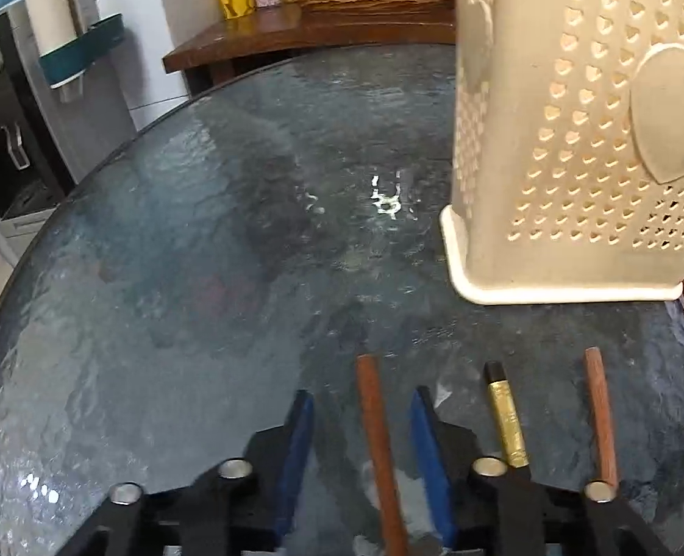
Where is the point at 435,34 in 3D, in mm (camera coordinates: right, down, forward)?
(144, -400, 502)

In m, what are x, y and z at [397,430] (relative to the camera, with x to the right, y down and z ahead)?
(0.019, 0.053, 0.123)

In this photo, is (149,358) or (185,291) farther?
(185,291)

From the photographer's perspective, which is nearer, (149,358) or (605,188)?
(605,188)

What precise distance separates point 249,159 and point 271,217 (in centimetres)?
7.1

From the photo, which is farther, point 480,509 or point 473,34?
point 473,34

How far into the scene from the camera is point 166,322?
16.3 cm

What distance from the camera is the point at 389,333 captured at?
0.148 meters

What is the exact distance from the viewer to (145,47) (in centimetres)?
59.1

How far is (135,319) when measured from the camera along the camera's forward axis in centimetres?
16.6

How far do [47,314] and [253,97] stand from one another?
0.848ft

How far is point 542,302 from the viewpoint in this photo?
0.146 meters

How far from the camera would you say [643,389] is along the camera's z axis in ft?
0.380

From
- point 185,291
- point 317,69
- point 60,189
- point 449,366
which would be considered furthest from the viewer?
point 60,189

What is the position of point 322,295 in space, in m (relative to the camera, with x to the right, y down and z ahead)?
(-0.008, 0.008, 0.163)

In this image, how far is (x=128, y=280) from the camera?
184 millimetres

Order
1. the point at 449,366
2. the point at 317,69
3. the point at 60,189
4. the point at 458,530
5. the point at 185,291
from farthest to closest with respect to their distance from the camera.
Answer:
the point at 60,189 → the point at 317,69 → the point at 185,291 → the point at 449,366 → the point at 458,530

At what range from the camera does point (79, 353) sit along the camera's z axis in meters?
0.156

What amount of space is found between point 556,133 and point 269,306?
131mm

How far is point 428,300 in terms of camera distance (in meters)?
0.156

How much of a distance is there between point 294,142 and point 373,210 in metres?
0.097

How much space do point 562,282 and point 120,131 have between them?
0.881 meters

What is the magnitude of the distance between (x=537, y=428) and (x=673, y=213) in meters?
0.101
